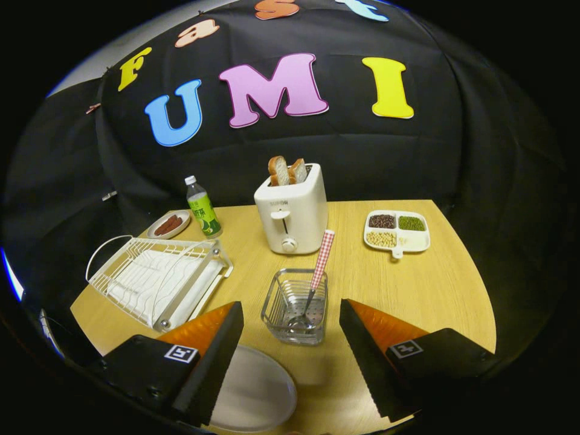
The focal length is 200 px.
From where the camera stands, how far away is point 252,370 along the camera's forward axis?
20.4cm

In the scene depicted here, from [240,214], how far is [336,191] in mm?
372

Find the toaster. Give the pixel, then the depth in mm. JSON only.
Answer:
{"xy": [292, 214], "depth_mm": 380}

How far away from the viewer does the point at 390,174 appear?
667 mm

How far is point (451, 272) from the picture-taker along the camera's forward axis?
28.0 cm

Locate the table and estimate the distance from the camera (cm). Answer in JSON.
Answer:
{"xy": [431, 290], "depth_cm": 26.3}

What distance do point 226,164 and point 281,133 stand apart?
255 millimetres

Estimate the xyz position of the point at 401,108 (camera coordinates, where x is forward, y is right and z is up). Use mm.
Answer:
(511, 389, 448)

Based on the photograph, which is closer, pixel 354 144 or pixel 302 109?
pixel 302 109

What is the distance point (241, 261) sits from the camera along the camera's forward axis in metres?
0.45

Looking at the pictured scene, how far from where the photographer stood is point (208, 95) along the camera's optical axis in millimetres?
561

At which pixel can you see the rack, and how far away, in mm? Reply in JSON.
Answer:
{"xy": [157, 281], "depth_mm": 410}

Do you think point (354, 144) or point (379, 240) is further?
point (354, 144)

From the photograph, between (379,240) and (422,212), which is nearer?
(379,240)

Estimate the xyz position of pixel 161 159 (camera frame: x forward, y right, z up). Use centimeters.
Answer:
(74.7, -59.8, 31.6)

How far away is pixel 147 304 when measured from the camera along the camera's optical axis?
33.9cm

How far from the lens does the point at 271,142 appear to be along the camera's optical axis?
66.2 centimetres

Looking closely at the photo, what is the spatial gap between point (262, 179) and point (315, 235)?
1.407 ft

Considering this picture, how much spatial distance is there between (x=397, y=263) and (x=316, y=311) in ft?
0.65

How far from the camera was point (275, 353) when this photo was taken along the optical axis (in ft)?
0.76
